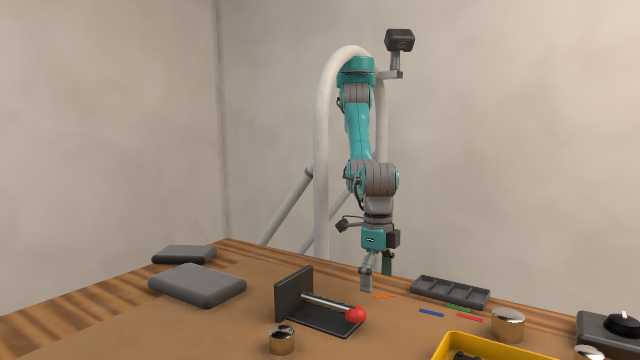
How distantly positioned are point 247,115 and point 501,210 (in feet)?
5.951

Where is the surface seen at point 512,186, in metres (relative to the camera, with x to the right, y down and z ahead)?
(0.960, 0.032, 1.896)

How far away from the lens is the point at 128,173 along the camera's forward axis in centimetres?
237.1

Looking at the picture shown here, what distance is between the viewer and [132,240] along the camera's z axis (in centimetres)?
242.7

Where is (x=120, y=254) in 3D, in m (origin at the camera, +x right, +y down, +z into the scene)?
(-1.243, 0.464, 2.368)

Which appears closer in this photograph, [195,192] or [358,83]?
[358,83]

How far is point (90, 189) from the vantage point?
7.181ft

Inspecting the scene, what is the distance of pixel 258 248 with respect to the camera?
1.192 m

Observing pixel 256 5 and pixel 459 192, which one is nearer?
pixel 459 192

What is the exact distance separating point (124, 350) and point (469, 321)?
63.4 cm

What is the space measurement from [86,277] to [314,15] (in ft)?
6.829

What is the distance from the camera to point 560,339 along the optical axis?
0.676 metres

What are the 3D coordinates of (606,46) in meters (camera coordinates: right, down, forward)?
(1.224, -0.570, 1.623)

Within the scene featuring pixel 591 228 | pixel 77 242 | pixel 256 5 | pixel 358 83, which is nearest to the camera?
pixel 358 83

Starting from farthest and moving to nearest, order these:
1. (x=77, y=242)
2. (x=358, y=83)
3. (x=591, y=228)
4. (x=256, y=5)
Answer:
(x=256, y=5)
(x=77, y=242)
(x=591, y=228)
(x=358, y=83)

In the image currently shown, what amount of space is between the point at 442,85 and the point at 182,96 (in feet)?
5.689

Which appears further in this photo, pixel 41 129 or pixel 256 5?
pixel 256 5

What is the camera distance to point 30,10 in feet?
6.185

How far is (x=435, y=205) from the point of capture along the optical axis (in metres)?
2.124

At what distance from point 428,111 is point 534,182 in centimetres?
63.5

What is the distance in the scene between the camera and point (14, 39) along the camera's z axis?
6.040 ft

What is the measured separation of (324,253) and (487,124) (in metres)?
1.132

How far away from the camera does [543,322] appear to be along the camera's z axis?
0.744m
